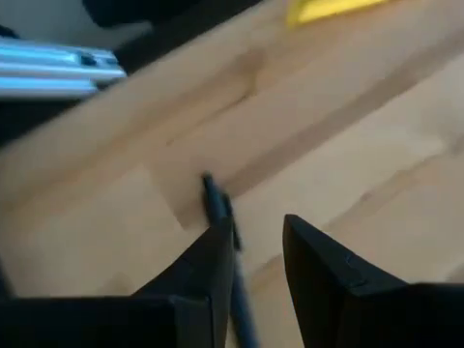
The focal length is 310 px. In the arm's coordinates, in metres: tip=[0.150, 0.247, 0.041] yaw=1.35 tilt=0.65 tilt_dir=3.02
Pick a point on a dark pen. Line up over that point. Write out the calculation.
Dark pen: at (220, 209)
Where the gripper would land: (254, 239)
Error right in the image ≈ -0.017 m
Error up in the image ≈ 0.015 m
Image right, in the arm's axes = (cos(yaw), sin(yaw)) = (cos(1.35), sin(1.35)) = (0.219, 0.976)
Image up, in the arm's axes = (-sin(yaw), cos(yaw)) = (-0.976, 0.219)
Move = error right × image right + error up × image up = -0.017 × (0.219, 0.976) + 0.015 × (-0.976, 0.219) = (-0.018, -0.013) m
Goal = tip + move = (0.150, 0.247) + (-0.018, -0.013) = (0.132, 0.234) m
Length of the move = √((-0.018)² + (-0.013)²) = 0.022 m
Lined up to begin with (within 0.02 m)? 0.022 ≥ 0.02, so no
